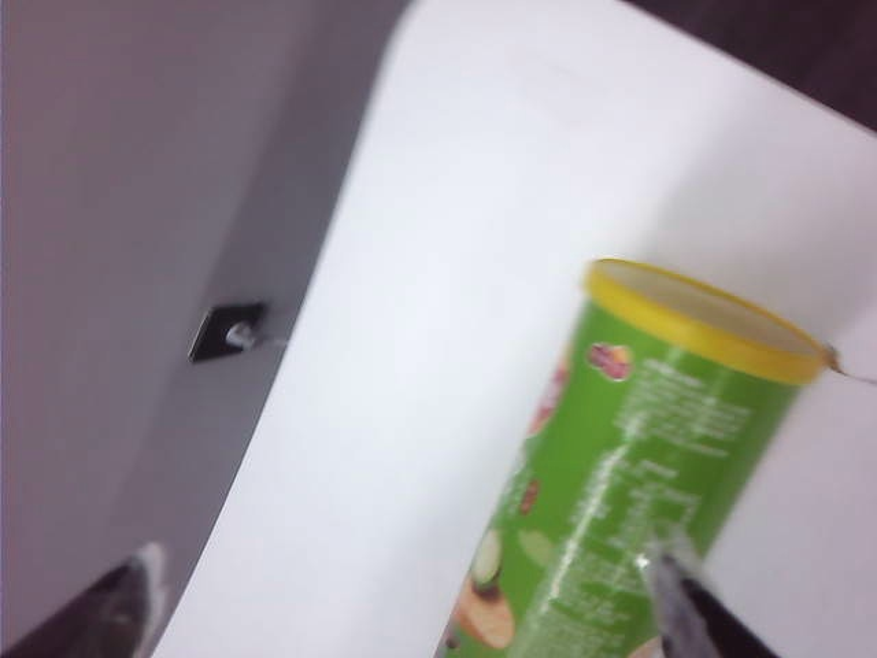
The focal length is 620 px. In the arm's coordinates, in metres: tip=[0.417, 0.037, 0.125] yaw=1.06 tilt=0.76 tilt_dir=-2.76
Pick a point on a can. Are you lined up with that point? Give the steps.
Can: pixel (674, 384)
Going straight down, the gripper lands at: (620, 438)
Offset right in the image ≈ 0.013 m
Offset up in the image ≈ 0.016 m
Image right, in the arm's axes = (cos(yaw), sin(yaw)) = (cos(1.06), sin(1.06)) = (0.489, 0.872)
Image up, in the arm's axes = (-sin(yaw), cos(yaw)) = (-0.872, 0.489)
Move = offset right × image right + offset up × image up = 0.013 × (0.489, 0.872) + 0.016 × (-0.872, 0.489) = (-0.008, 0.019) m
New position = tip + move = (0.417, 0.037) + (-0.008, 0.019) = (0.409, 0.056) m
Length of the move = √((-0.008)² + 0.019²) = 0.021 m
Lined up (within 0.02 m)? 0.021 ≥ 0.02, so no
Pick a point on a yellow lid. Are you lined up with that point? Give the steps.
Yellow lid: pixel (683, 311)
Going straight down, the gripper lands at: (620, 438)
Offset right in the image ≈ 0.013 m
Offset up in the image ≈ 0.035 m
Image right, in the arm's axes = (cos(yaw), sin(yaw)) = (cos(1.06), sin(1.06)) = (0.489, 0.872)
Image up, in the arm's axes = (-sin(yaw), cos(yaw)) = (-0.872, 0.489)
Move = offset right × image right + offset up × image up = 0.013 × (0.489, 0.872) + 0.035 × (-0.872, 0.489) = (-0.024, 0.028) m
New position = tip + move = (0.417, 0.037) + (-0.024, 0.028) = (0.393, 0.065) m
Length of the move = √((-0.024)² + 0.028²) = 0.037 m
Lined up (within 0.02 m)? 0.037 ≥ 0.02, so no
